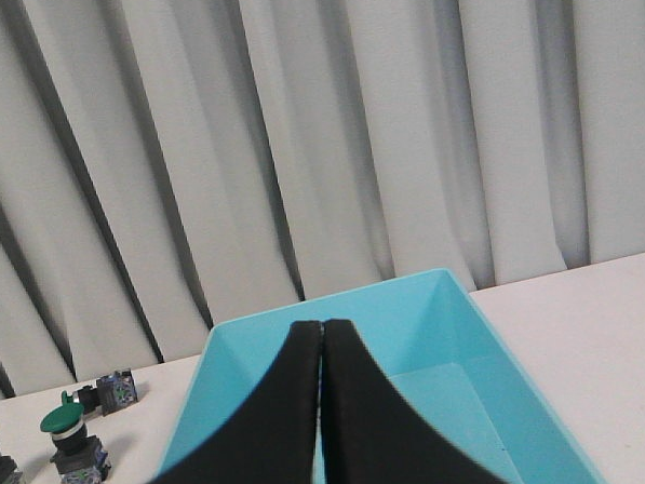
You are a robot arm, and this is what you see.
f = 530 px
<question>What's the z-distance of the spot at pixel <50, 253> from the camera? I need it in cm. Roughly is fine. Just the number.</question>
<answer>64</answer>
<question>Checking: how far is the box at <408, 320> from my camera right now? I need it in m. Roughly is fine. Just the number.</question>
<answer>0.53</answer>
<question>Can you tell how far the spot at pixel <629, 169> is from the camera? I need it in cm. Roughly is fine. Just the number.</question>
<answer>62</answer>
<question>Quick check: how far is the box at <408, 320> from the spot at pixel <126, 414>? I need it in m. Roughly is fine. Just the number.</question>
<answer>0.34</answer>
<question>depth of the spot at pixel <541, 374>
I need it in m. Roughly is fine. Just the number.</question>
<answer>0.50</answer>
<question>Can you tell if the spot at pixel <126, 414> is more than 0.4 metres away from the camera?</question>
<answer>Yes</answer>
